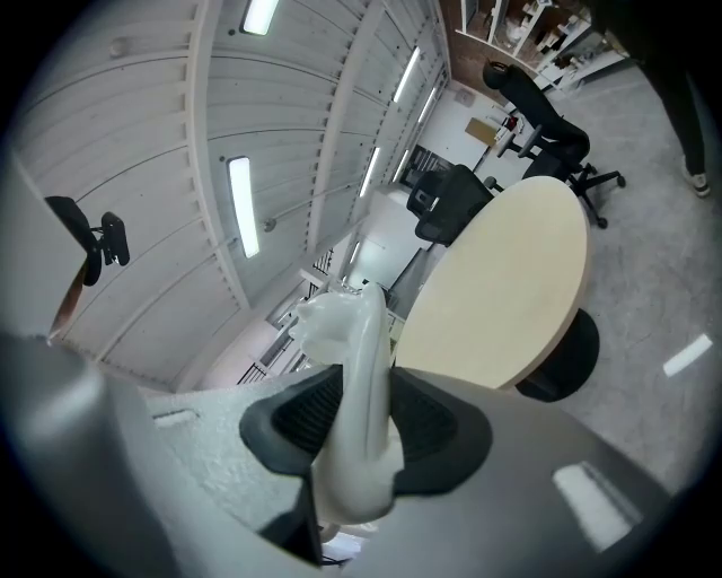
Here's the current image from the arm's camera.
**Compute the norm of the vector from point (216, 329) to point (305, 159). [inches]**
103.7 inches

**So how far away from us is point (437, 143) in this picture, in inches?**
166.7 inches

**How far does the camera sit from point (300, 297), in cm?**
771.8 centimeters

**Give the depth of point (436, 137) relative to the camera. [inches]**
161.8 inches

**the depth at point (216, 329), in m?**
1.949 meters

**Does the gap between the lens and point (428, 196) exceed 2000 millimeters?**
No

